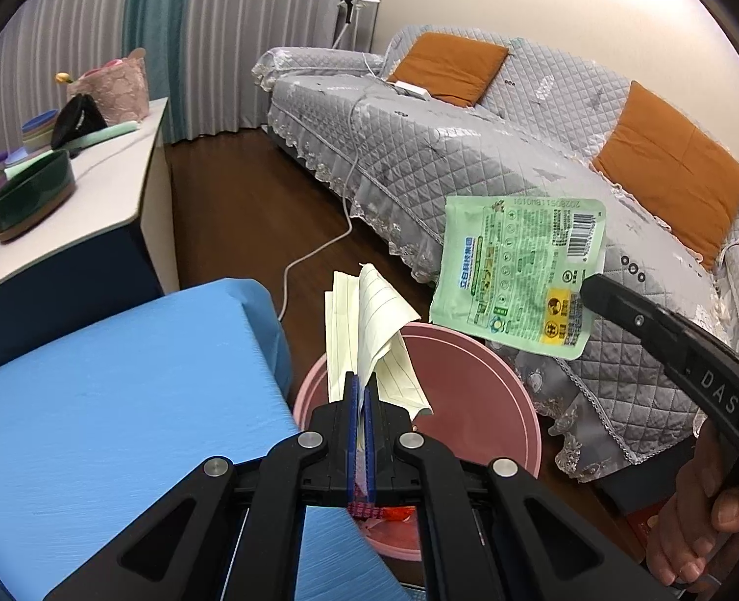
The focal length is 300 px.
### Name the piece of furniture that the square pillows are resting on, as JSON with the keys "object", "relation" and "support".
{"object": "square pillows", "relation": "on", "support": "sofa"}

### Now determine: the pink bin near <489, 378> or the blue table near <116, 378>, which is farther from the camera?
pink bin

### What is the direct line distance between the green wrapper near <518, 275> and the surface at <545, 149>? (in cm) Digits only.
76.2

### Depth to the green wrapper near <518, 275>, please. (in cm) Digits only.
17.3

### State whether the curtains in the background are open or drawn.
drawn

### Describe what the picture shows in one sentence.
In a living room with a grey quilted sofa, a black gripper holds a piece of lined, pale yellow paper above a pink basin while another gripper on the right holds a green packet.

